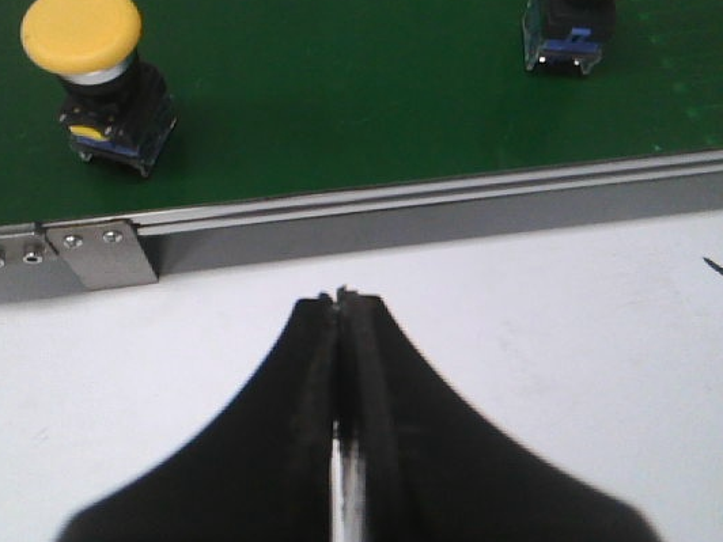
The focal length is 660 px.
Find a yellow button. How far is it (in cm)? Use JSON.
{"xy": [80, 29], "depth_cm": 22.4}
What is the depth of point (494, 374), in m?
0.316
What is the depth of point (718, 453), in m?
0.304
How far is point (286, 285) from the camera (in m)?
0.334
